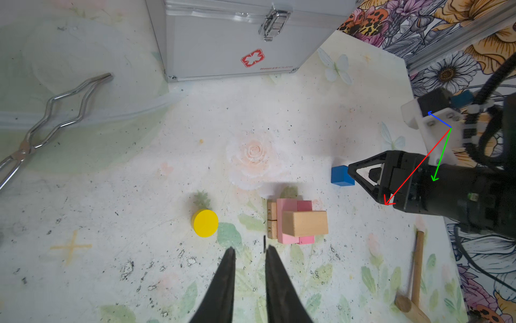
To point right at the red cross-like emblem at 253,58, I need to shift 0.6 centimeters right and 8.8 centimeters up.
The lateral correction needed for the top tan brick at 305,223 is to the right.
